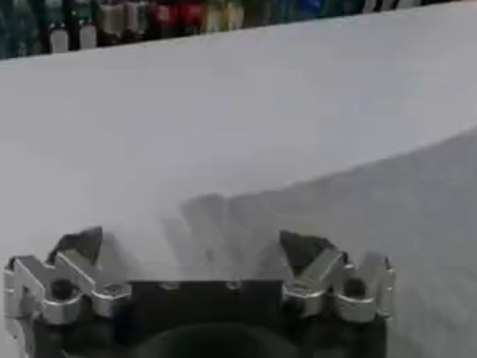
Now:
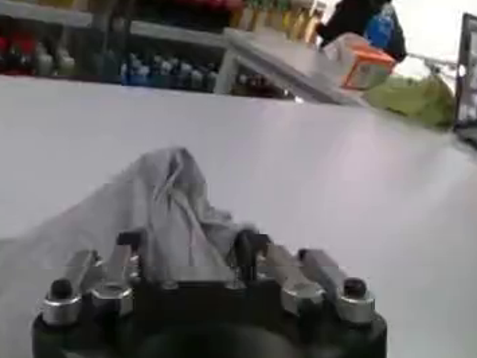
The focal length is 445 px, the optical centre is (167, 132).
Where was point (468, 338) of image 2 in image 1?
out of view
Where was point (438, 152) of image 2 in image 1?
out of view
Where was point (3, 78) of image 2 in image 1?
[301, 28]
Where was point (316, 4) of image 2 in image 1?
out of view
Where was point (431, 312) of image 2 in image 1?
out of view
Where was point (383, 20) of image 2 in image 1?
out of view
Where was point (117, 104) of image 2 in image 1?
[439, 34]
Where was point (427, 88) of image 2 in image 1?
out of view
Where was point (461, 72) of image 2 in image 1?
out of view
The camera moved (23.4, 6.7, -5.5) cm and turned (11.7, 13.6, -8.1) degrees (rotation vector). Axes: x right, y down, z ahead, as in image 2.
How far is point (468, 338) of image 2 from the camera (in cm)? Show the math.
Same point in image 1: out of view, so can't triangulate
Depth ≈ 33.7 cm
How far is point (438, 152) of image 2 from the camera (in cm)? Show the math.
Same point in image 1: out of view, so can't triangulate
Depth ≈ 78.1 cm
